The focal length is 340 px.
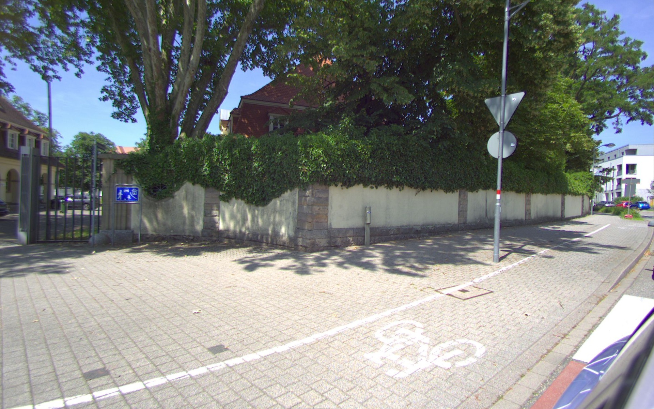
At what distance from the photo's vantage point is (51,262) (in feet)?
25.0

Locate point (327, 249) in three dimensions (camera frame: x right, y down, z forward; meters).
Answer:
(0.12, 1.25, 9.03)

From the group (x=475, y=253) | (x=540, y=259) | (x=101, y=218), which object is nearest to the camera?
(x=540, y=259)

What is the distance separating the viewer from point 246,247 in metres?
9.70

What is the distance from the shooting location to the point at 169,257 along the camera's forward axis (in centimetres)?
823

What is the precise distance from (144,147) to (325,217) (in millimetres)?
9734

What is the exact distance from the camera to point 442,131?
11.4 metres

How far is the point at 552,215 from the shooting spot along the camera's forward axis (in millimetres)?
18315

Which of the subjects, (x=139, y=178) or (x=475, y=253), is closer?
(x=475, y=253)

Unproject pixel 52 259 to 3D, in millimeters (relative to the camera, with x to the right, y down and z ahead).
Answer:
(-6512, 1355, 8152)

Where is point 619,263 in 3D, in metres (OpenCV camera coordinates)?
(6.25, 1.27, 7.11)

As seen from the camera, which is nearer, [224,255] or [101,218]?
[224,255]

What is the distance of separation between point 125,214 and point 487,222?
13.4 m

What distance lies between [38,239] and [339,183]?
414 inches

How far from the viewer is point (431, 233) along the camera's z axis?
1145cm

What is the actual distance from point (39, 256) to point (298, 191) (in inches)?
265

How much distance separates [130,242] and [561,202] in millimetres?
21787

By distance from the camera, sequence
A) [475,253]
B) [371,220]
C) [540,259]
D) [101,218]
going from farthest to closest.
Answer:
[101,218], [371,220], [475,253], [540,259]

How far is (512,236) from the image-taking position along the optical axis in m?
11.2

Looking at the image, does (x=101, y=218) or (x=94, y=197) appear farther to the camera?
(x=101, y=218)

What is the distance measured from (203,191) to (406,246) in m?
6.77

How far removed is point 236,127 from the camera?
22.9 metres

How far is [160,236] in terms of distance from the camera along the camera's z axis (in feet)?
37.6
